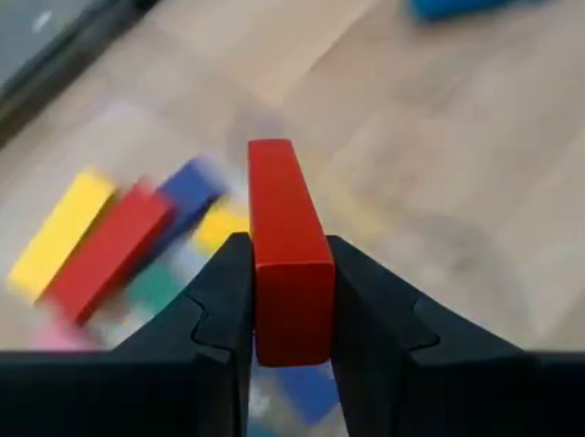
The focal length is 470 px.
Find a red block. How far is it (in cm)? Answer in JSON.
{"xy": [296, 273], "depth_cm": 8.3}
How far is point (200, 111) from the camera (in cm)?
28.9
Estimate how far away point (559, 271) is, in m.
0.236
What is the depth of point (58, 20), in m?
0.304
